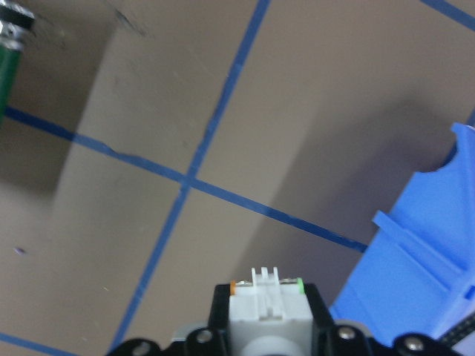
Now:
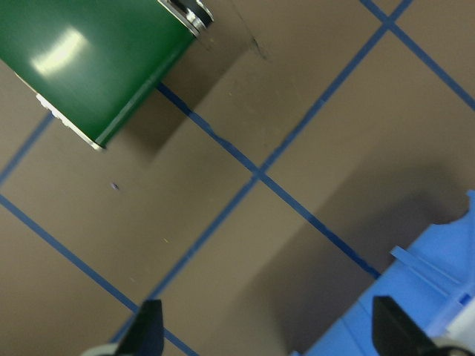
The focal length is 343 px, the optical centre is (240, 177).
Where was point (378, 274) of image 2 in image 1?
[364, 246]
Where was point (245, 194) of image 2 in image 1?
[181, 210]
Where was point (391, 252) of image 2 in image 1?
[373, 220]
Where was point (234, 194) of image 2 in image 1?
[168, 214]
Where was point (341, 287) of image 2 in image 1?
[326, 273]
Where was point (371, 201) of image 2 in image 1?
[334, 170]
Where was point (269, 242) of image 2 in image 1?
[228, 254]
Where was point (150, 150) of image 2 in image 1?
[42, 195]
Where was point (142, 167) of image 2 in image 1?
[42, 219]
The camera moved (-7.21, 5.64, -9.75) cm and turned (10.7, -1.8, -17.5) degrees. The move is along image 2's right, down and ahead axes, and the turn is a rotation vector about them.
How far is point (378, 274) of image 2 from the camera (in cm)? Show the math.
Match in image 1: (364, 246)
Lens distortion: small
Without the rotation = (364, 246) rotated by (-10.7, 1.8, 17.5) degrees = (346, 356)
Shift in y = 356 - 274 = 82 px
Pixels from centre = 356 - 177 = 179 px
Depth = (focal length × move down - pixels from centre × move ahead) / shift = (343 × 5.64 - 179 × (-9.75)) / 82 = (1934.52 - (-1745.25)) / 82 = 3679.77 / 82 = 44.9 cm
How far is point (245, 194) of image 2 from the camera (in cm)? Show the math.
Match in image 1: (181, 210)
Lens distortion: small
Without the rotation = (181, 210) rotated by (-10.7, 1.8, 17.5) degrees = (173, 257)
Shift in x = 173 - 245 = -72 px
Pixels from centre = 173 - 240 = -67 px
Depth = (focal length × move right - pixels from centre × move ahead) / shift = (343 × (-7.21) - (-67) × (-9.75)) / (-72) = (-2473.03 - 653.25) / (-72) = -3126.28 / (-72) = 43.4 cm
